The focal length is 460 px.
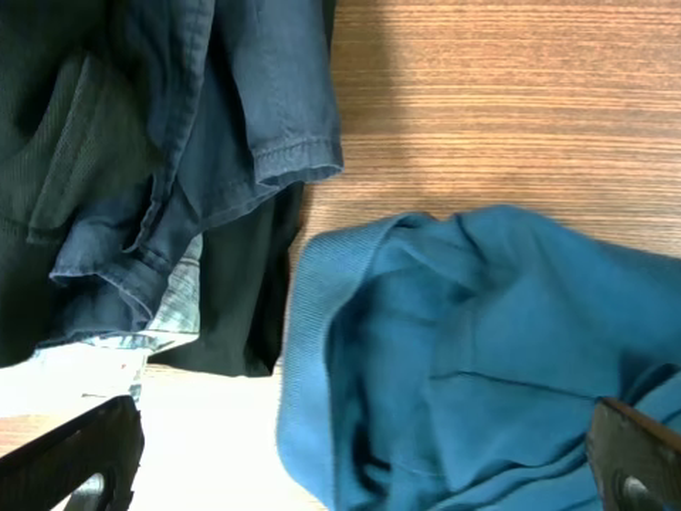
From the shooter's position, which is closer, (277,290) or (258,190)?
(258,190)

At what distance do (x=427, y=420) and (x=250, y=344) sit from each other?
10.8 cm

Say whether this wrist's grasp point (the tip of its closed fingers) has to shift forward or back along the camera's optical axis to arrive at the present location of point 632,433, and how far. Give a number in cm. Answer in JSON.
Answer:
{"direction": "back", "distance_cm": 1.8}

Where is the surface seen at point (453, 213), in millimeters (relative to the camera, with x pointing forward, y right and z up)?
(255, 63, 23)

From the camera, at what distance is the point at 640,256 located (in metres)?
0.241

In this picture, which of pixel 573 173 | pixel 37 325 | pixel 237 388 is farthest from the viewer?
pixel 237 388

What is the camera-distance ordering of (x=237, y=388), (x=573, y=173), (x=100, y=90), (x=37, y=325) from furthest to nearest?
(x=237, y=388), (x=573, y=173), (x=37, y=325), (x=100, y=90)

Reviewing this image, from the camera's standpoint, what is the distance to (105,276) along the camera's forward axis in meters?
0.183

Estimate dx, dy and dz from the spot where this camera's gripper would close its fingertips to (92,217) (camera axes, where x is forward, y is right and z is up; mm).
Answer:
(73, -92, 47)

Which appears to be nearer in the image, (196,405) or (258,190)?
(258,190)

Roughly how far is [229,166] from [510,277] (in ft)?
0.507

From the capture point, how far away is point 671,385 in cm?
23.6

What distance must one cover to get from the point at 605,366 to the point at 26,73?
28.4 cm

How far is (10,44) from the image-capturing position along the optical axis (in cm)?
13.2

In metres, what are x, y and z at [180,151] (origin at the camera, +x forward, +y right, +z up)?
(0.188, -0.063, 0.042)

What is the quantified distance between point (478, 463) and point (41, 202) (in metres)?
0.237

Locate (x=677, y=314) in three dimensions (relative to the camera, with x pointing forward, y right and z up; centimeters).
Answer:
(23.7, 18.3, -3.2)

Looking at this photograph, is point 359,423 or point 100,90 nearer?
point 100,90

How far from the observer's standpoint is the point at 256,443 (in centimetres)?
29.4

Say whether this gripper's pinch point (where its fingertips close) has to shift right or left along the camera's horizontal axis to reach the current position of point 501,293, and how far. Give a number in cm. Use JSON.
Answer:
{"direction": "right", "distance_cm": 8.2}

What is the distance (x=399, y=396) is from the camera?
258 millimetres

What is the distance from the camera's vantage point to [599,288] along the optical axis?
0.241 meters

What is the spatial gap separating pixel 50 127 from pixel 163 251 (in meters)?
0.060

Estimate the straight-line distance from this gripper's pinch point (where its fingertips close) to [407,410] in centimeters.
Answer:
17.5

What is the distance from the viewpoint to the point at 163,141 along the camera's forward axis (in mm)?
184

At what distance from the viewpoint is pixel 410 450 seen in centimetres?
25.9

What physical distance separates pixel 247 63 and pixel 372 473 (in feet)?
0.735
